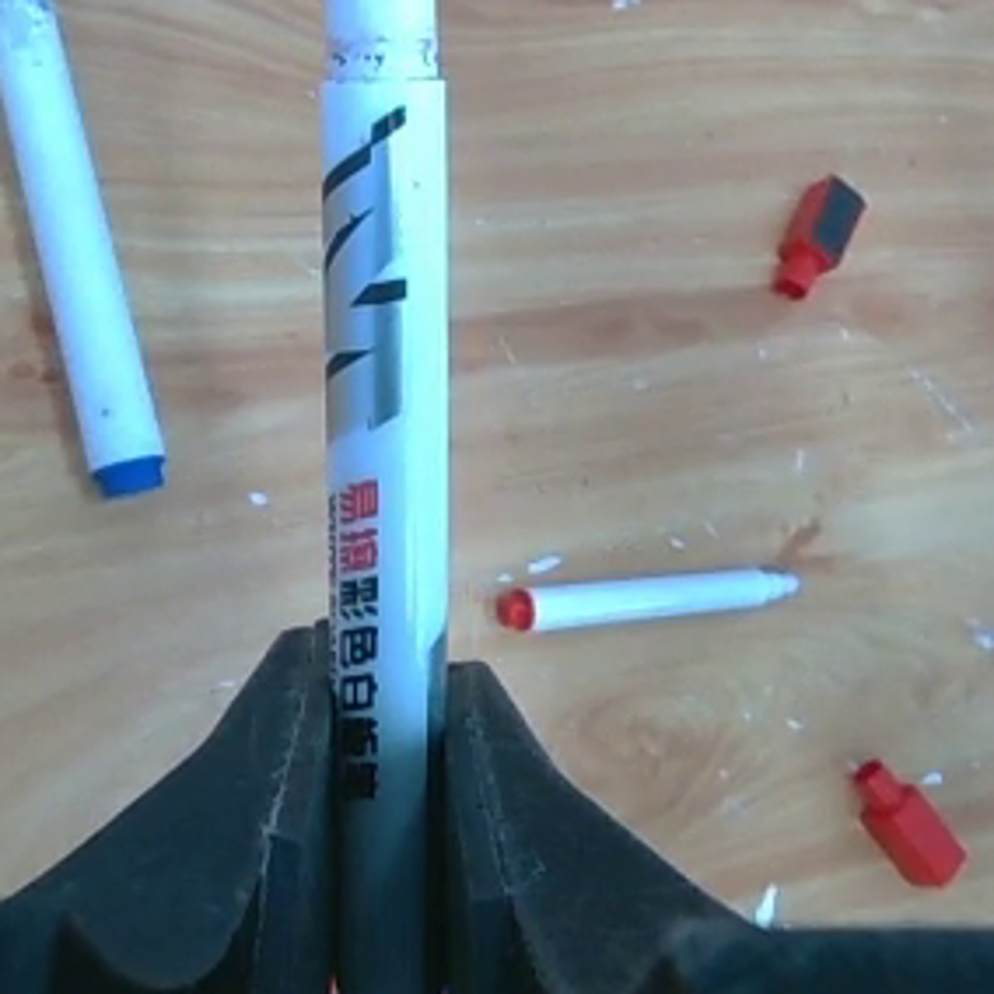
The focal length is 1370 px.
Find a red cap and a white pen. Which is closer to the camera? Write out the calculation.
Red cap: pixel (904, 820), depth ≈ 33.6 cm
White pen: pixel (383, 103), depth ≈ 10.3 cm
Depths: 10.3 < 33.6
Closer to the camera: white pen
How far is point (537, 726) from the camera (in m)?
0.312
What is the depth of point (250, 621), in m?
0.289
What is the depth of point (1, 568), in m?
0.271
